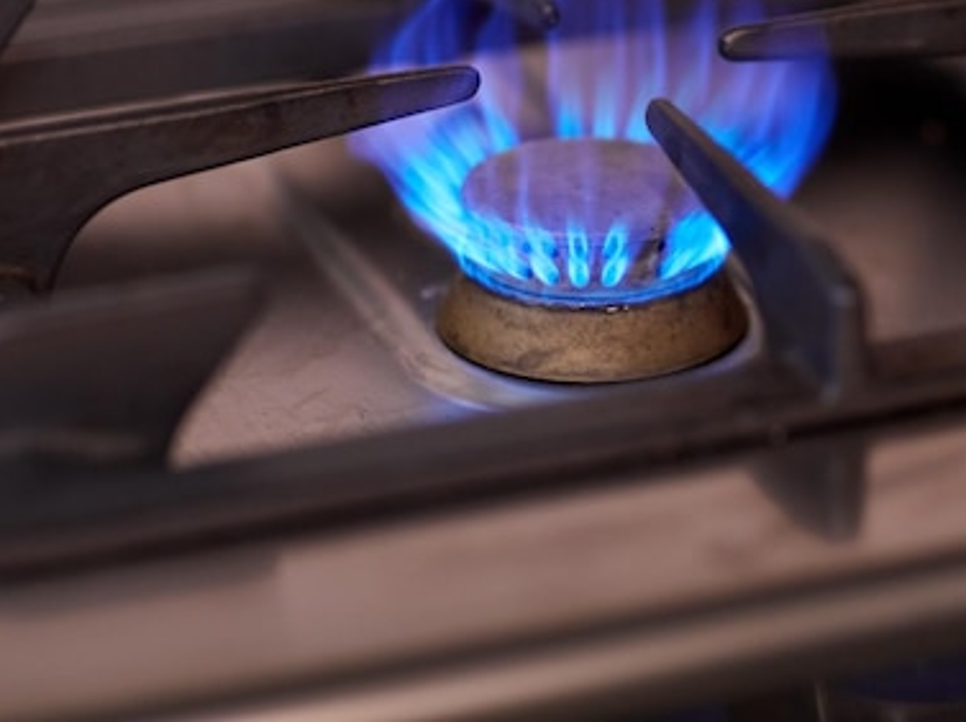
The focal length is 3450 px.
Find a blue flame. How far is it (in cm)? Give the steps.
Position in the image: (593, 106)
Endpoints: (367, 157), (828, 80)
Span in pixels = √((828 - 367)² + (157 - 80)²) = 467 px
Real span ≈ 12.5 cm
Distance = focal length × real span / span in pixels = 3450 × 12.5 / 467 = 92.3 cm
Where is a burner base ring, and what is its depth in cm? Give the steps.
Position in the image: (593, 331)
Endpoints: (436, 331), (746, 328)
Span in pixels = √((746 - 436)² + (331 - 328)²) = 310 px
Real span ≈ 7.2 cm
Distance = focal length × real span / span in pixels = 3450 × 7.2 / 310 = 80.1 cm
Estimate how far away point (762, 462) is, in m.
0.736
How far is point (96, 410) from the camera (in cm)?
71.5
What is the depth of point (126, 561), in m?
0.703
